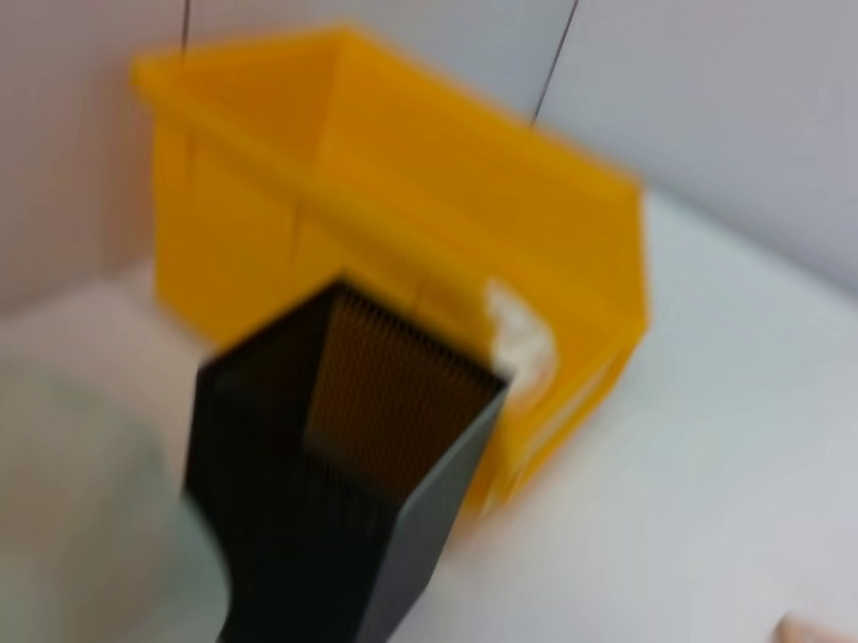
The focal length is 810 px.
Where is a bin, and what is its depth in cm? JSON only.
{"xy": [299, 197], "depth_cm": 31.6}
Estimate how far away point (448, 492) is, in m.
0.255
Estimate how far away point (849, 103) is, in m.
0.598
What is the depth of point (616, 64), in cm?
67.1
